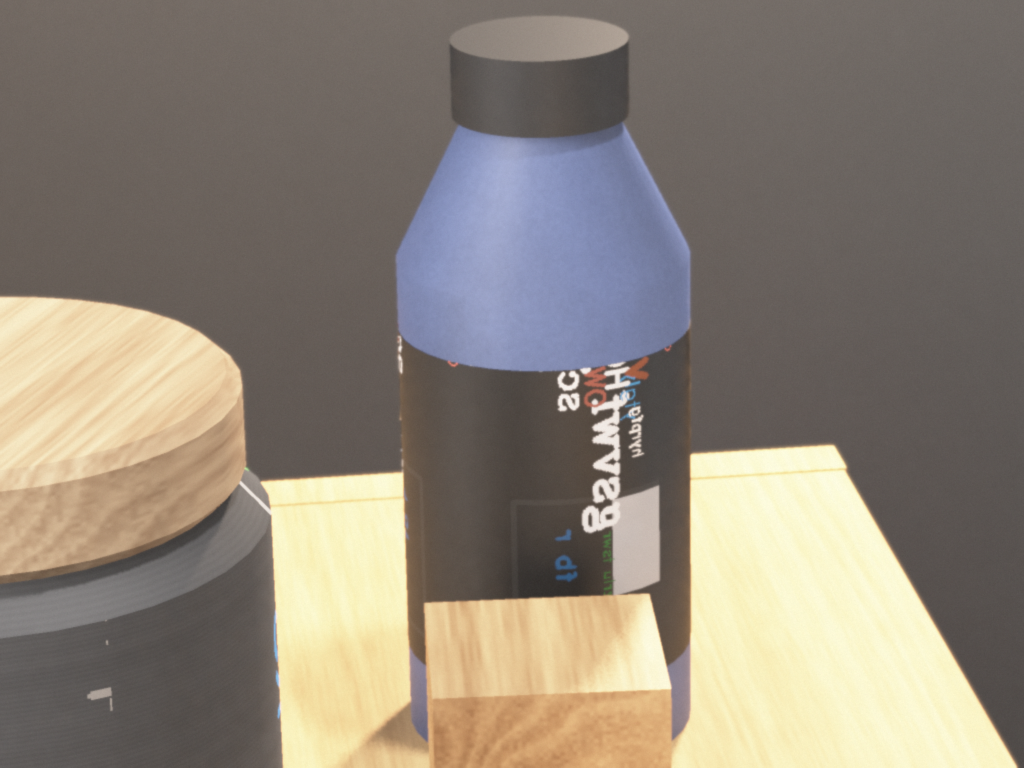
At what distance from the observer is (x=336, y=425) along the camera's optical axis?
1.034 m

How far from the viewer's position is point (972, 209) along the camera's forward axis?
1076 mm

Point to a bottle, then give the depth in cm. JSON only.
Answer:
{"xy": [545, 347], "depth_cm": 59.0}

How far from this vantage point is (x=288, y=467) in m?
1.033

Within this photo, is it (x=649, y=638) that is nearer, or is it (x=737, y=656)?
(x=649, y=638)

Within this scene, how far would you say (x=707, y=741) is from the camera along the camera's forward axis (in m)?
0.627

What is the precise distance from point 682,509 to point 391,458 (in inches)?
16.94

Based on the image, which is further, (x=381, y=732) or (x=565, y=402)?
(x=381, y=732)

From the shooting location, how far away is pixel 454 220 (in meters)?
0.595

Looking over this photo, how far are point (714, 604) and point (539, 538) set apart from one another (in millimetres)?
90

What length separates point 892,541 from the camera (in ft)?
3.625

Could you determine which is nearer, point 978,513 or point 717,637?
point 717,637

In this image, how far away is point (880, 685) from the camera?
0.648 m

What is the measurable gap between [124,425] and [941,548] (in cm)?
68.7

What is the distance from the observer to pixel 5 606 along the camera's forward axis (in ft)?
1.444

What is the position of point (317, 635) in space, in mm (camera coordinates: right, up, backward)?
(-37, -47, -673)

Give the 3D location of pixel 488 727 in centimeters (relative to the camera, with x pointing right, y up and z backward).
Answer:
(-0.4, -5.4, -56.0)

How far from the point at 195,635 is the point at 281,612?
0.231 metres
